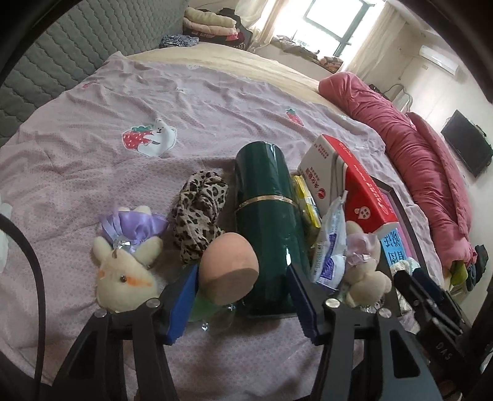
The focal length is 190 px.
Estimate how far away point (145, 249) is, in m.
0.14
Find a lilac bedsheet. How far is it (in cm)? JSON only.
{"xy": [92, 184], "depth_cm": 15.8}
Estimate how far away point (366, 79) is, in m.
2.05
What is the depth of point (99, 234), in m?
0.14
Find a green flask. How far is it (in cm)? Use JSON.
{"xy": [268, 221], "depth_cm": 15.6}
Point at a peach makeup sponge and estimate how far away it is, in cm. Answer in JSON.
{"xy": [228, 269], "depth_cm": 10.3}
